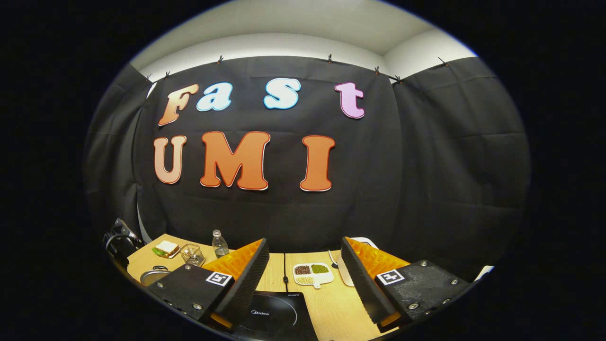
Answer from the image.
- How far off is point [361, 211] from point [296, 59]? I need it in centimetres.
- ~98.9 cm
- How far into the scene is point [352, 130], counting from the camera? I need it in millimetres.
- ~643 mm
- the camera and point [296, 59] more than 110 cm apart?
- no
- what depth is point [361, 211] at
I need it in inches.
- ~26.4 in
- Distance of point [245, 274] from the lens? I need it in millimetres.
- ~74 mm
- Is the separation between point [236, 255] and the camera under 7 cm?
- no
